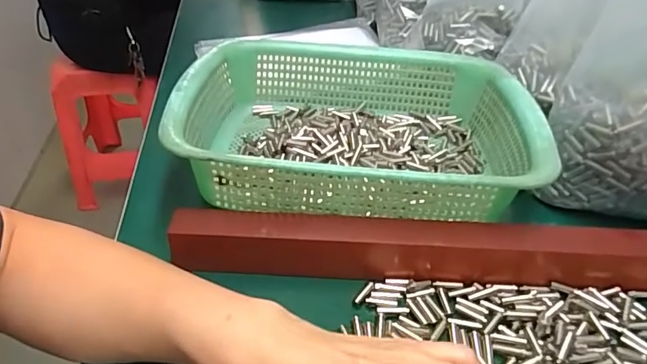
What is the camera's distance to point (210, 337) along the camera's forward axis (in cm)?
24.8

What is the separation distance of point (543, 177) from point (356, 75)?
238mm

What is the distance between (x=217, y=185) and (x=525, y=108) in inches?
10.25

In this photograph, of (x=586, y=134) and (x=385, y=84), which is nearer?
(x=586, y=134)

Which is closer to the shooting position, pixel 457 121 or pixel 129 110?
pixel 457 121

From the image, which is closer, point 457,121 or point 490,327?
point 490,327

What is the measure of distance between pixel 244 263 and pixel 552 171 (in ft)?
0.725

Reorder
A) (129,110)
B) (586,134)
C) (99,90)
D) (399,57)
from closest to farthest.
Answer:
(586,134), (399,57), (99,90), (129,110)

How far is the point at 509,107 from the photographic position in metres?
0.429

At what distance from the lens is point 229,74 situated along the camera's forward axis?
0.484 metres

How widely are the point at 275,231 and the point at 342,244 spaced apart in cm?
4.8

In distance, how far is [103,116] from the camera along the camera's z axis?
66.99 inches

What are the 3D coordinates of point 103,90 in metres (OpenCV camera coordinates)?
(-0.611, -0.254, 1.291)

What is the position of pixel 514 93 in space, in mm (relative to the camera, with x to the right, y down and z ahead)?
(169, -79, 429)

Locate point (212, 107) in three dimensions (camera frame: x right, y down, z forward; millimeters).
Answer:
(-112, -76, 475)

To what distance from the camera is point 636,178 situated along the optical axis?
0.362 m

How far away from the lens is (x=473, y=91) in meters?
0.487

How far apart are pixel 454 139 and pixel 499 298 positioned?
0.194 metres

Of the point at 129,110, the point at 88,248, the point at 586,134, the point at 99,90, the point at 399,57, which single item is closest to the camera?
the point at 88,248

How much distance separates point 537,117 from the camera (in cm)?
39.1

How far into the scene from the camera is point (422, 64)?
1.616ft

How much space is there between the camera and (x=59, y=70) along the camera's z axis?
1296mm

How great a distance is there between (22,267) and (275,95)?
30.0 cm
